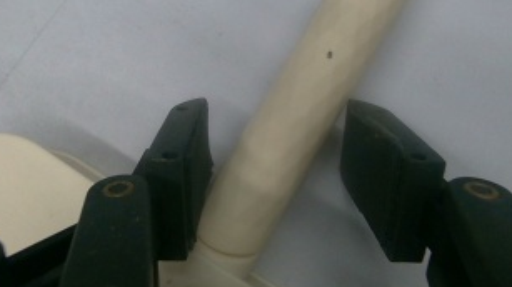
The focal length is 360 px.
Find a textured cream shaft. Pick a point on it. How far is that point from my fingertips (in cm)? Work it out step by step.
Where the fingertips would meet: at (276, 146), depth ≈ 11.2 cm
Textured cream shaft: at (259, 179), depth ≈ 9.7 cm
Ahead = object depth - fingertip depth = 9.7 - 11.2 = -1.5 cm
Right of the fingertips ≈ -0.6 cm
Down from the fingertips ≈ 0.8 cm
Total distance = √(ahead² + right² + down²) = √((-1.5)² + (-0.6)² + 0.8²) = 1.8 cm
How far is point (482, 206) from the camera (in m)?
0.063
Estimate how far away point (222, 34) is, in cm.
12.4
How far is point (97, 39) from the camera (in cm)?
12.7
